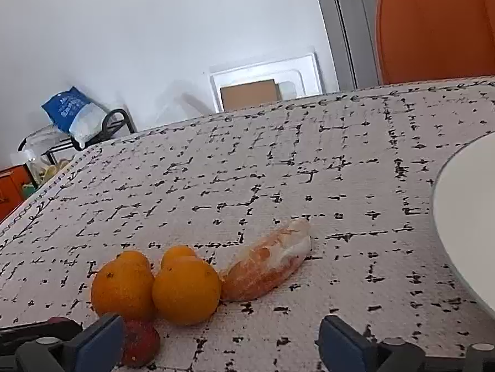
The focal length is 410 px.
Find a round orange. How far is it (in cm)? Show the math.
Location: (188, 284)
Edge pixels: (152, 291), (220, 291)
Span in the image = 220 - 152 = 68 px
True span ≈ 3.6 cm
Depth = focal length × true span / span in the image = 410 × 3.6 / 68 = 21.7 cm
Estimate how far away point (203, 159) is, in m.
0.409
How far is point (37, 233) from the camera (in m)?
0.390
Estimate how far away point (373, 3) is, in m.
1.340
